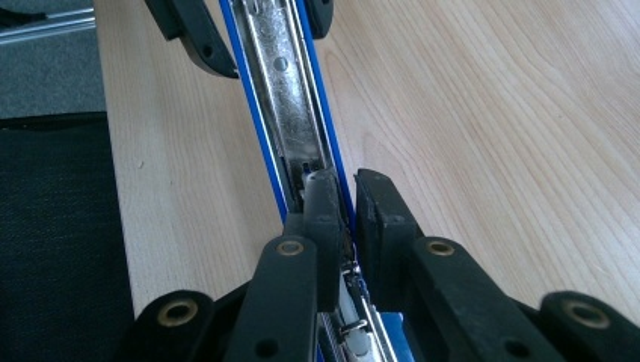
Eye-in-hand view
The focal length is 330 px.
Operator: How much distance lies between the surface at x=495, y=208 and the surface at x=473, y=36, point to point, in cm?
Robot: 11.5 cm
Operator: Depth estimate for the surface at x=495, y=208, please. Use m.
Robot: 0.165 m
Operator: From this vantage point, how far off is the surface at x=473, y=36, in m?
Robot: 0.208 m
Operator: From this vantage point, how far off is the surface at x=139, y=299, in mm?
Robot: 142 mm
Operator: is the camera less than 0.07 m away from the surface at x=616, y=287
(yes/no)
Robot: no
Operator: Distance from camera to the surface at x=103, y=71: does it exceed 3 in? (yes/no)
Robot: yes
